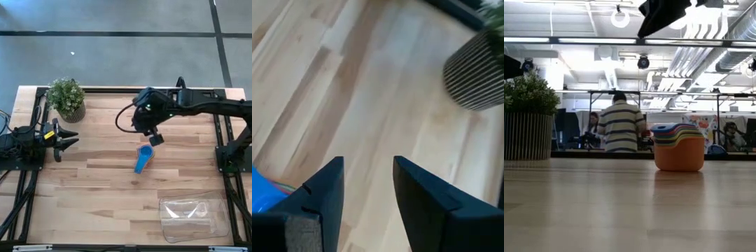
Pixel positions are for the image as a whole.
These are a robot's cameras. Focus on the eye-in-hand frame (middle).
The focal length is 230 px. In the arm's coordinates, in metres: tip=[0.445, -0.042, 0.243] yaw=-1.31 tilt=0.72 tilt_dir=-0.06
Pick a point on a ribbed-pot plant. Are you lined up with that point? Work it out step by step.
Ribbed-pot plant: pixel (503, 59)
Where the gripper would land if lowered straight down: (312, 188)
Gap right in the image ≈ 0.244 m
Gap up in the image ≈ 0.176 m
Image right, in the arm's axes = (cos(yaw), sin(yaw)) = (cos(-1.31), sin(-1.31)) = (0.258, -0.966)
Image up, in the arm's axes = (-sin(yaw), cos(yaw)) = (0.966, 0.258)
Move = gap right * image right + gap up * image up = 0.244 * (0.258, -0.966) + 0.176 * (0.966, 0.258) = (0.233, -0.190) m
Goal = tip + move = (0.445, -0.042) + (0.233, -0.190) = (0.678, -0.232) m
Distance to move = sqrt(0.233^2 + (-0.190)^2) = 0.301 m
Lined up (within 0.02 m)? 0.301 >= 0.02, so no
